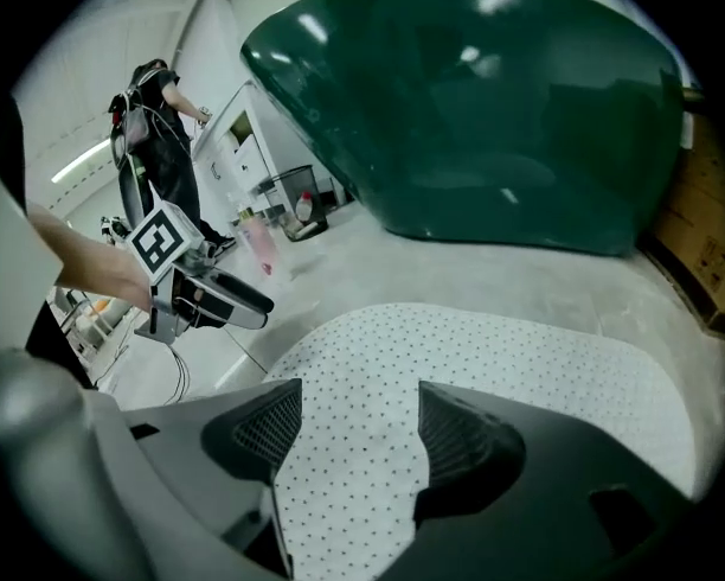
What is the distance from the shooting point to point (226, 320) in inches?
7.04

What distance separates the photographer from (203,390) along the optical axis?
22.7 centimetres

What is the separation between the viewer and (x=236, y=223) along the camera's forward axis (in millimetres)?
1232

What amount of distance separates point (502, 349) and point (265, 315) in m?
0.299

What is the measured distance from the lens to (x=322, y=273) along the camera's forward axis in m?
0.437

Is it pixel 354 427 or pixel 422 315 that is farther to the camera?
pixel 422 315

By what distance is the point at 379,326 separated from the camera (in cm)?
26.2

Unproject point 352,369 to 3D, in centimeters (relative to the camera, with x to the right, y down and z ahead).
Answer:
(-1.3, 10.1, 21.6)

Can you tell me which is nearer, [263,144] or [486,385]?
[486,385]

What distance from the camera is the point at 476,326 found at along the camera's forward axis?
21.8 centimetres

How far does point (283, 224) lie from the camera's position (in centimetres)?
69.1

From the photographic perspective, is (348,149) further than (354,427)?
Yes

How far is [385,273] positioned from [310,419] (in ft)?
0.956

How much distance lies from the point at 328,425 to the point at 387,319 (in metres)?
0.164

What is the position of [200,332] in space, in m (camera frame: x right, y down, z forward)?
(-0.429, 0.110, 0.368)

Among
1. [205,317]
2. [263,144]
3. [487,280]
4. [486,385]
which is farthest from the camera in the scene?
[263,144]

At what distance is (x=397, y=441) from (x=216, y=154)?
4.868ft

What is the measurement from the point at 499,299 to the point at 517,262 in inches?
5.20

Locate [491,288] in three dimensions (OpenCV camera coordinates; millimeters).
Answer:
(220, -4, 269)

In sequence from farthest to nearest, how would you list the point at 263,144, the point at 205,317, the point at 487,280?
the point at 263,144, the point at 487,280, the point at 205,317

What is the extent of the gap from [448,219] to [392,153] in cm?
18.4

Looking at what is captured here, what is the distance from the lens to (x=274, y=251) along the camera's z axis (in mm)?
408

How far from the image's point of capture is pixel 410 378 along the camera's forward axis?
190 millimetres
